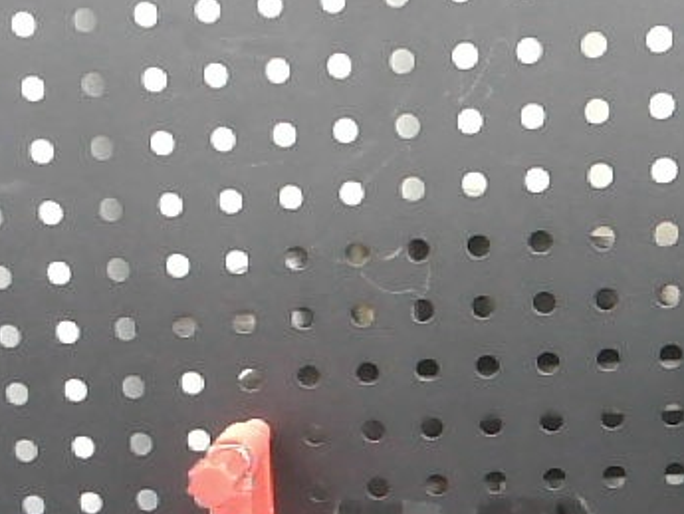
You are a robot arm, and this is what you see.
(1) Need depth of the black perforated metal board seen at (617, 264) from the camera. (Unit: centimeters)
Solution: 25.1 cm.
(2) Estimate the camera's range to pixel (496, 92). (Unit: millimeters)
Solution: 252 mm.
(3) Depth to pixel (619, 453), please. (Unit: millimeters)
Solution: 256 mm.
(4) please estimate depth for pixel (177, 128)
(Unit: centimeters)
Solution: 26.8 cm.
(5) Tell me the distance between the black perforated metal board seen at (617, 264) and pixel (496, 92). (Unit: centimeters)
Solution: 5.5 cm.
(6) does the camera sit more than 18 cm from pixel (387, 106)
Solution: Yes.
